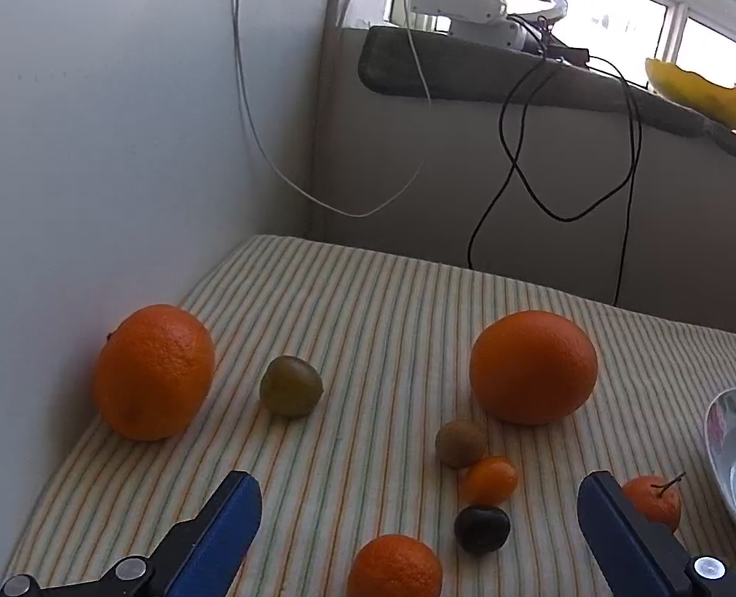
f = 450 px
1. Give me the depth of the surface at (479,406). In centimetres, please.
~24.9 cm
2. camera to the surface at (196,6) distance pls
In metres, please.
~0.228 m
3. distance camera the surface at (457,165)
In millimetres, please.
~498 mm
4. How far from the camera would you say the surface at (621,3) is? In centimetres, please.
~89.7 cm
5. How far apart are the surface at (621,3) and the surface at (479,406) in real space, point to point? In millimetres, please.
~1272 mm
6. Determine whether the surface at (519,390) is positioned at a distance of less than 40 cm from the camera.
Yes
